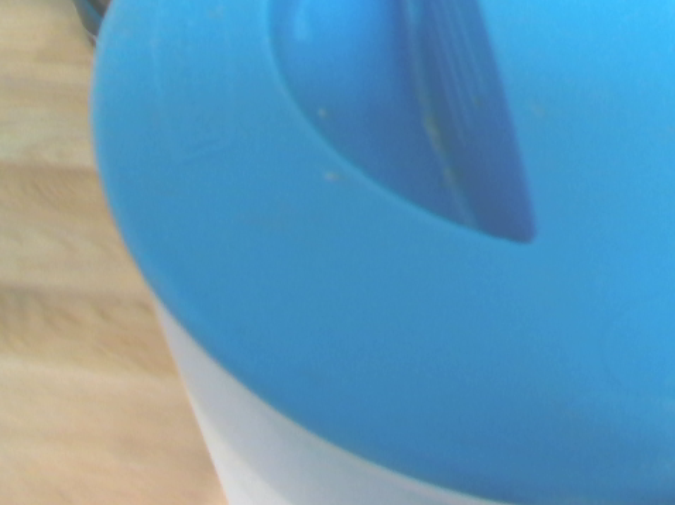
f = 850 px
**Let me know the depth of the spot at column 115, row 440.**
48.6 centimeters or so.

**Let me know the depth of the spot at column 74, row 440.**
48.9 centimeters or so.

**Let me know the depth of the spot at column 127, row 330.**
53.0 centimeters or so.

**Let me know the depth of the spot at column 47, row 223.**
58.8 centimeters or so.

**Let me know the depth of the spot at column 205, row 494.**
46.1 centimeters or so.

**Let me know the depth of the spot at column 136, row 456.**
47.9 centimeters or so.

